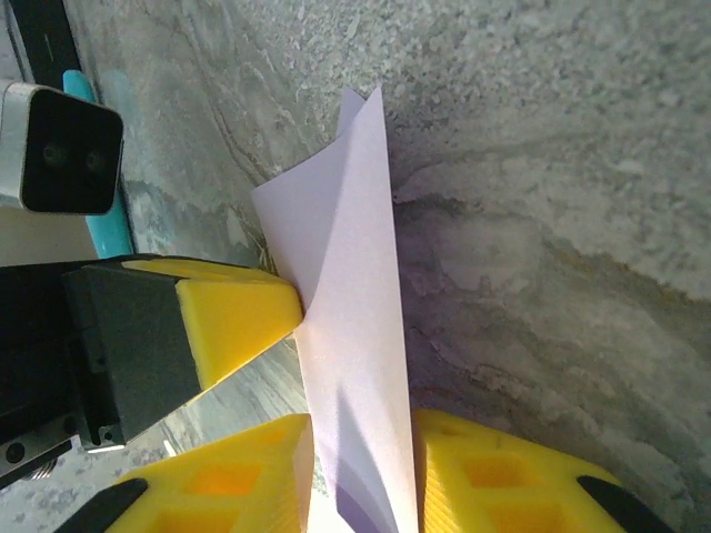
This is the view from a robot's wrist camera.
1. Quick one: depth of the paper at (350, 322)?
roughly 127 mm
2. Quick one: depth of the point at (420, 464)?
roughly 80 mm
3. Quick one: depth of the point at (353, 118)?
roughly 105 mm
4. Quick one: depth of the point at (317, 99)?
roughly 117 mm
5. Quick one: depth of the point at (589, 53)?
roughly 60 mm
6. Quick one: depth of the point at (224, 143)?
roughly 176 mm
